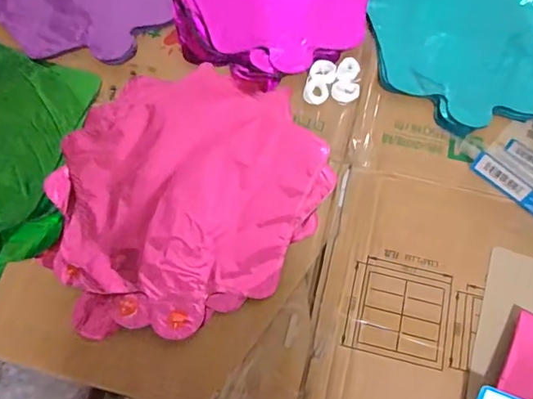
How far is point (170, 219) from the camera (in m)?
0.414
